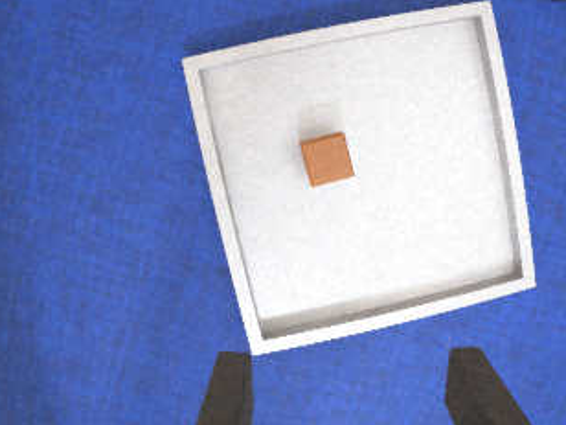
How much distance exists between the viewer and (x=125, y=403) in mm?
308

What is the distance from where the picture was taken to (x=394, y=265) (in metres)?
0.290

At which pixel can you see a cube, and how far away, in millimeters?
(326, 159), 259 millimeters

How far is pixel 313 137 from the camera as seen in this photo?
10.94 inches

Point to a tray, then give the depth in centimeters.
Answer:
[407,188], 28.3 centimeters

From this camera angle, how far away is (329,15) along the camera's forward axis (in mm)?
270

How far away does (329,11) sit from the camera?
269 millimetres

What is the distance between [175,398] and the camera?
1.009 feet
